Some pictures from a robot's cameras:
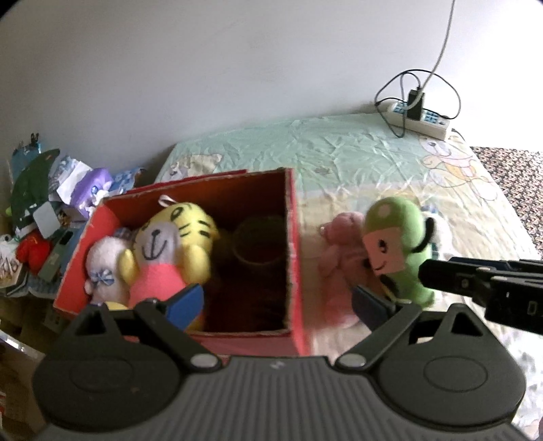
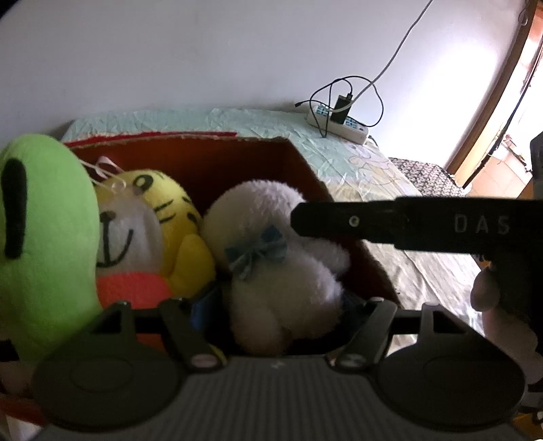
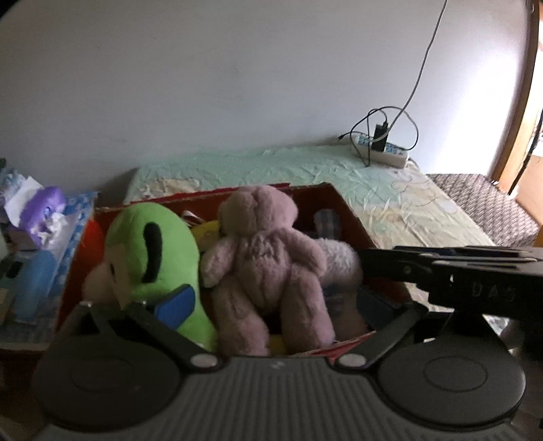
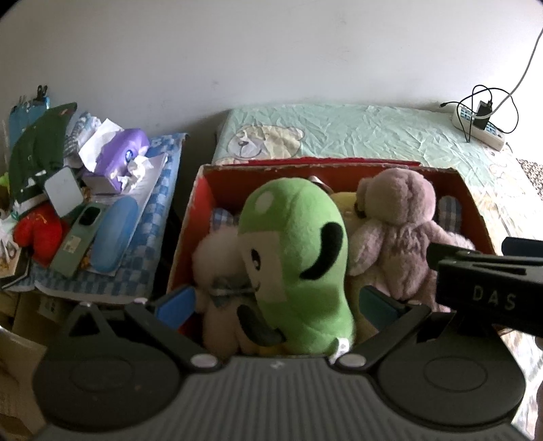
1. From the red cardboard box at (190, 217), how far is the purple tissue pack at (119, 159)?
344 mm
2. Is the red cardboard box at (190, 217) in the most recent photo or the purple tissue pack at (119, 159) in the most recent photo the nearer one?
the red cardboard box
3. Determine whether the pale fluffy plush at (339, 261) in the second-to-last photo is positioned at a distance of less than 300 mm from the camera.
yep
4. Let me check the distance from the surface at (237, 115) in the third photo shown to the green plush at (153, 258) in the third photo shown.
542 mm
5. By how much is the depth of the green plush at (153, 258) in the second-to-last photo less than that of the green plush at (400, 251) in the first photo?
86 mm
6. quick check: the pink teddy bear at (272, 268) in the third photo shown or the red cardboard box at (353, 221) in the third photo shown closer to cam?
the pink teddy bear
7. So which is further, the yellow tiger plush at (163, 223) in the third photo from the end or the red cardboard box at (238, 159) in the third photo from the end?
the red cardboard box
